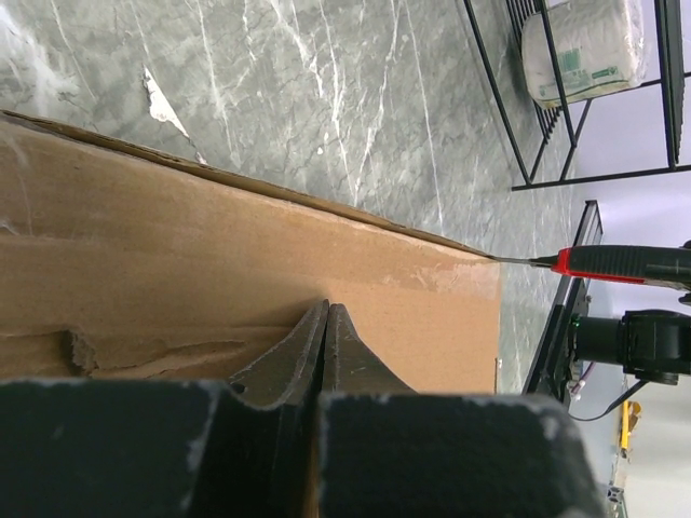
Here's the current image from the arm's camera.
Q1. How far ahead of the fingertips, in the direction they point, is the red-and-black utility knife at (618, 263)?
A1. 55 millimetres

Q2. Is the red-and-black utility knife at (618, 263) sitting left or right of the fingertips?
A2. right

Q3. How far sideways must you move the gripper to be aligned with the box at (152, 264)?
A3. 55 millimetres to the left

